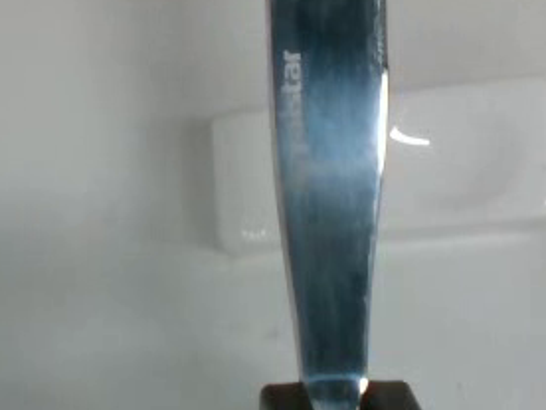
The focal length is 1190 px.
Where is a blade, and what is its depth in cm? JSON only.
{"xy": [329, 36], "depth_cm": 17.9}
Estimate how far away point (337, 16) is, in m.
0.178
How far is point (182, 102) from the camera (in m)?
0.291
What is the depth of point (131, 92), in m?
0.294
